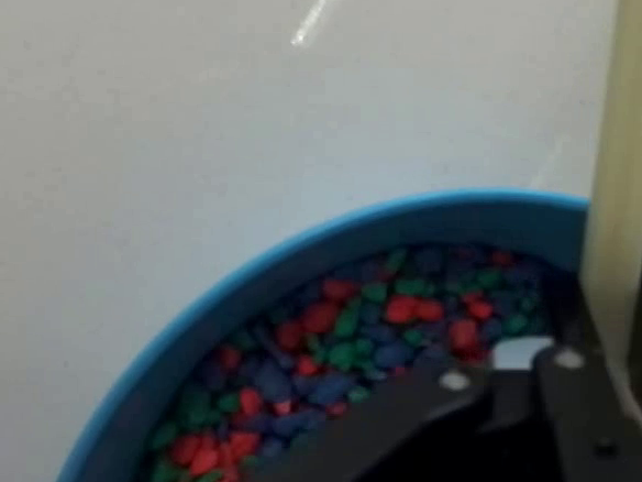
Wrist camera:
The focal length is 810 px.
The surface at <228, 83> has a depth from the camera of 21.0 centimetres.
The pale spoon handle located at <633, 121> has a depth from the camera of 13.8 centimetres.
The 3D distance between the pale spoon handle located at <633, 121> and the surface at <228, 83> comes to 10.8 centimetres.
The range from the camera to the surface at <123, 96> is 20.7 centimetres.
